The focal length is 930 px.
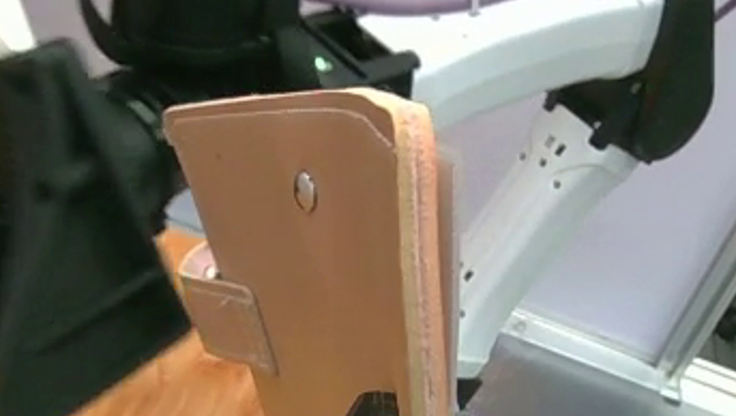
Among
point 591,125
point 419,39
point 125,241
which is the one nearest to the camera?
point 125,241

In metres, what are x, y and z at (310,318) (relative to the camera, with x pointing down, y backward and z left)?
(0.019, -0.156, 0.010)

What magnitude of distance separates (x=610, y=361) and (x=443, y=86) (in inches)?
23.13

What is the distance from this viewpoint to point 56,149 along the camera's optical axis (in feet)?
0.937

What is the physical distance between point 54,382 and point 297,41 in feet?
0.593

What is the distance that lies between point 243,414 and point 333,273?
643 millimetres

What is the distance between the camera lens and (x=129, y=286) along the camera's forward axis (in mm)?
303

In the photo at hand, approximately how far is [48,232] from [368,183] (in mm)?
184

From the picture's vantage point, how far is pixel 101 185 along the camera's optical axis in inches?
11.74

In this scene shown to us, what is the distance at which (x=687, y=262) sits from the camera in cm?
91.6

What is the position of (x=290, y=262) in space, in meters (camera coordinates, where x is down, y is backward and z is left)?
(0.009, -0.157, 0.013)

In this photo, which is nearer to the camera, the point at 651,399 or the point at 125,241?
the point at 125,241

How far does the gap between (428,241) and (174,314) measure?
0.222 m

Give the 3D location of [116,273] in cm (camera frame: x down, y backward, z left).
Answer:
(2.1, -30.3, 8.0)

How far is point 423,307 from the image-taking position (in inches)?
4.22

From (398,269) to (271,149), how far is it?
3.8 centimetres

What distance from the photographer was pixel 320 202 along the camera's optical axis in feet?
0.459

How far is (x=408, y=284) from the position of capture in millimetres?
109

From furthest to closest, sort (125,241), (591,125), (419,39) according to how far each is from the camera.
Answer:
1. (591,125)
2. (419,39)
3. (125,241)

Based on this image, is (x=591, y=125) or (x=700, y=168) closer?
(x=591, y=125)

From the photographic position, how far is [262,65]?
0.387m

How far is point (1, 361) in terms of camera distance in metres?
0.265

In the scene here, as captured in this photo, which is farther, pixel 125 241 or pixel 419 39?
pixel 419 39
